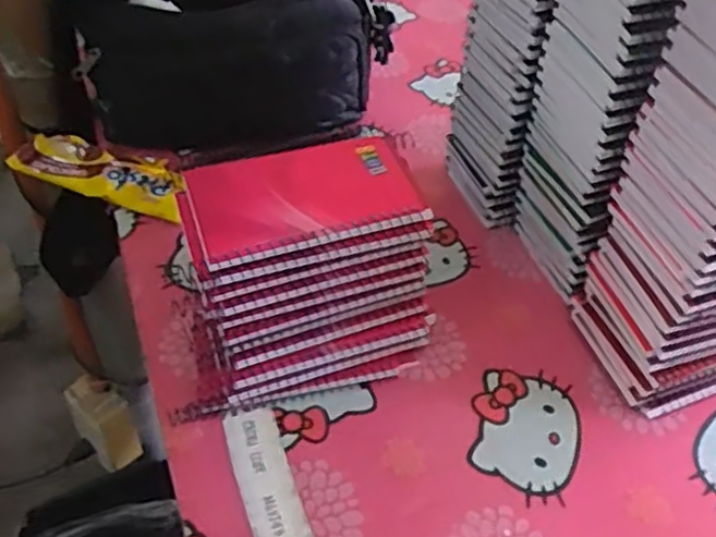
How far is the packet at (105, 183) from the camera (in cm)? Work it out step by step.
Edges: (6, 158), (178, 209)
True size ~ 15.1 cm
Size in the image = sqrt((178 - 6)**2 + (209 - 158)**2) = 179 px
Focal length ~ 750 px
Depth = focal length * true size / size in the image = 750 * 15.1 / 179 = 63.3 cm
